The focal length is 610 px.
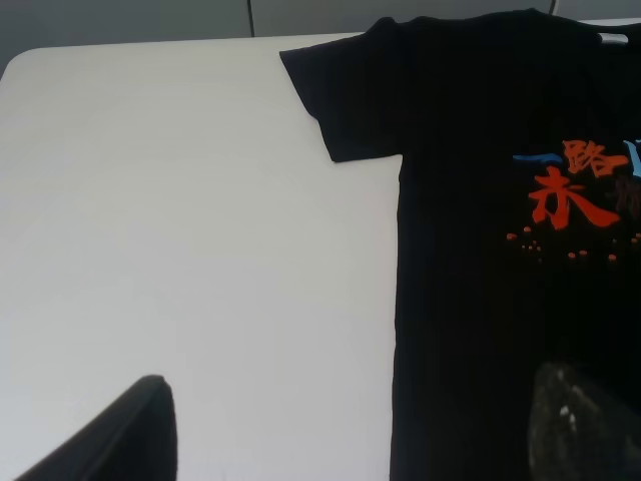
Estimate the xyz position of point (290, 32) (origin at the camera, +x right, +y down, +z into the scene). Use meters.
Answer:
(-0.038, -0.270, 0.807)

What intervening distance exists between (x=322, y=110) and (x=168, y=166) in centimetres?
16.1

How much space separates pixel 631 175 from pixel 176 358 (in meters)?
0.419

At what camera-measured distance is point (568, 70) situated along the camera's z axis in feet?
2.101

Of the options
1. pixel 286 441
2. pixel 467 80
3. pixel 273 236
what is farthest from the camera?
pixel 467 80

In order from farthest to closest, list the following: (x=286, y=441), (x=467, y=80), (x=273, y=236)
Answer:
(x=467, y=80), (x=273, y=236), (x=286, y=441)

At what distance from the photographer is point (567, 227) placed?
1.671ft

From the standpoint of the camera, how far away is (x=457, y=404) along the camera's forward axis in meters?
0.407

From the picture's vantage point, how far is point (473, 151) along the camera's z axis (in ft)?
1.861

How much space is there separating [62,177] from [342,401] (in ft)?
1.067

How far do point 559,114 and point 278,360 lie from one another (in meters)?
0.374

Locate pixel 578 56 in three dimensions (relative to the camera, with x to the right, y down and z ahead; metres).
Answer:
(0.275, -0.192, 0.654)

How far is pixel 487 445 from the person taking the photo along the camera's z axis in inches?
15.30

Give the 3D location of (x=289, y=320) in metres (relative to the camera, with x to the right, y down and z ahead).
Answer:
(-0.022, 0.061, 0.450)

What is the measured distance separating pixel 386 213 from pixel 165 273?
0.187m

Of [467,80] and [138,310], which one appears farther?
[467,80]

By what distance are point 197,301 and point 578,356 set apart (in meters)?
0.278

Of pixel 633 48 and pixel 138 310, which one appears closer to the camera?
pixel 138 310

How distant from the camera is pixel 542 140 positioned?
1.890 ft

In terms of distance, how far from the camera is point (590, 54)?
0.657 metres

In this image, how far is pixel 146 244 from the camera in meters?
0.500

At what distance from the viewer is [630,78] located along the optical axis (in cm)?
63.4
